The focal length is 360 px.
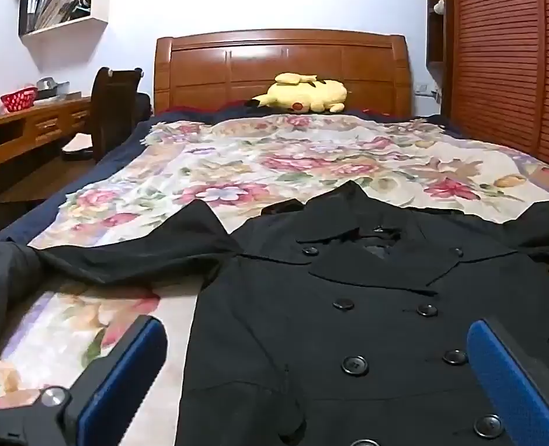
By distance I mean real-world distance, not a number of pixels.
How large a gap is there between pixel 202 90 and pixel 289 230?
156.3 centimetres

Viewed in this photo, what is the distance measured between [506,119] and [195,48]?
162.8 centimetres

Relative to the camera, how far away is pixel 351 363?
0.277 metres

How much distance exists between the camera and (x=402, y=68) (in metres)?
1.877

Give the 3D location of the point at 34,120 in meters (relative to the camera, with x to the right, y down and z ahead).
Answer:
(-1.118, -0.452, 1.328)

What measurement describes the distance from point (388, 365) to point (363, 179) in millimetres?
637

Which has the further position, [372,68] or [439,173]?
[372,68]

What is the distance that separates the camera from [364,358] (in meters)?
0.281

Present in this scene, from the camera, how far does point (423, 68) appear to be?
1940mm

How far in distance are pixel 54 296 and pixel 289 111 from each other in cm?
147.8

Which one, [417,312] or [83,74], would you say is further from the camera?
[83,74]

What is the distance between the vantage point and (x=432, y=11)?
1.733m

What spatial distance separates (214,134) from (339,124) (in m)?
0.563

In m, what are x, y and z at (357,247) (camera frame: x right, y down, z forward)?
(0.119, 0.036, 0.504)

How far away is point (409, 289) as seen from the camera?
14.97 inches

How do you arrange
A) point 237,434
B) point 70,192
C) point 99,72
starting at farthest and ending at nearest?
point 99,72 > point 70,192 > point 237,434

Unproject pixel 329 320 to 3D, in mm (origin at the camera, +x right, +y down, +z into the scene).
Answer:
(53, 96, 340)

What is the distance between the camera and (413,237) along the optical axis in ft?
1.731

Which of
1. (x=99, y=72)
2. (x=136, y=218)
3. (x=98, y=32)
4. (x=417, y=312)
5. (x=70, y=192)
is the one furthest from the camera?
(x=98, y=32)

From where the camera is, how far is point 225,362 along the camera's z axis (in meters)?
0.301

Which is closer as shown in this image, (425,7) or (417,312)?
(417,312)

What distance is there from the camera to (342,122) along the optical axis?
1.602 metres

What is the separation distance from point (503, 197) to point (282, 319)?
2.056 feet
